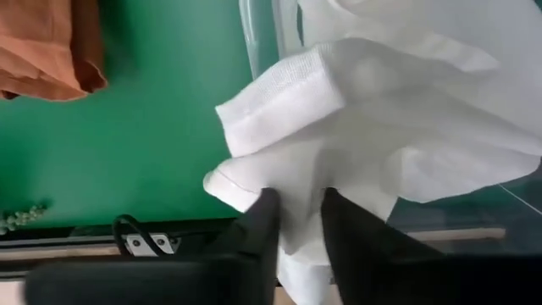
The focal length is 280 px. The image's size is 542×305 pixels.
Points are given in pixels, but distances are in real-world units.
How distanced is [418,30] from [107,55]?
25.3 cm

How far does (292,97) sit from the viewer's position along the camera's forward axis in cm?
10.5

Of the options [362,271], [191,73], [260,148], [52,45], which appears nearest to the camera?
[362,271]

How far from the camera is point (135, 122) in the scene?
0.276 meters

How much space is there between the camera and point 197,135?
28.2 cm

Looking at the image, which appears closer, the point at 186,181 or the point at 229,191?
the point at 229,191

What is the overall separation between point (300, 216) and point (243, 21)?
0.182 m

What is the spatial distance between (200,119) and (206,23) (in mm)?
88

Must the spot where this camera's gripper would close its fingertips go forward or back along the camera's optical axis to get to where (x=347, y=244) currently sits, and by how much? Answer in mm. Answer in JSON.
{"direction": "back", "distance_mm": 32}

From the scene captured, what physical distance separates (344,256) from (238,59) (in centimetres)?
20.4

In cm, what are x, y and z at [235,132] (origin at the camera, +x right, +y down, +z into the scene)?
(-1.6, -0.9, 11.6)

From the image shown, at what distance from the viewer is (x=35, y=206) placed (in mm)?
340

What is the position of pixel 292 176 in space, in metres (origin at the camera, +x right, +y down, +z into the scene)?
(0.008, 0.009, 0.109)

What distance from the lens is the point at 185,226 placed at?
13.18 inches

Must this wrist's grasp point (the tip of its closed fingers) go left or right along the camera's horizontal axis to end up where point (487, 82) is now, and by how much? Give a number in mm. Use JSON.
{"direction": "right", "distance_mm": 138}

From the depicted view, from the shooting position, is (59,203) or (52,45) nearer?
(52,45)

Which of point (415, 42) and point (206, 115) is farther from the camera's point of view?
point (206, 115)

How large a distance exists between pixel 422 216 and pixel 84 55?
0.351 metres

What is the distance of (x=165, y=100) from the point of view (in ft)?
0.863

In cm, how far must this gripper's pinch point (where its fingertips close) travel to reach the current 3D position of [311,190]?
0.7

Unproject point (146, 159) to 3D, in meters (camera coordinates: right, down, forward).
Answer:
(-0.139, 0.005, 0.299)

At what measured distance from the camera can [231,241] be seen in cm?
6.4

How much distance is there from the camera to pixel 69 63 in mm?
190

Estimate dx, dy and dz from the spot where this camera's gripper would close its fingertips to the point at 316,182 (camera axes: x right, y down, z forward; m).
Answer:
(0.007, -0.008, 0.002)

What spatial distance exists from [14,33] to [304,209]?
0.213 metres

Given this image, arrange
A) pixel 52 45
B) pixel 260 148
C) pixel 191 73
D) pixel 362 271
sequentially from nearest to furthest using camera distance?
pixel 362 271 → pixel 260 148 → pixel 52 45 → pixel 191 73

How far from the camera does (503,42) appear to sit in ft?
0.602
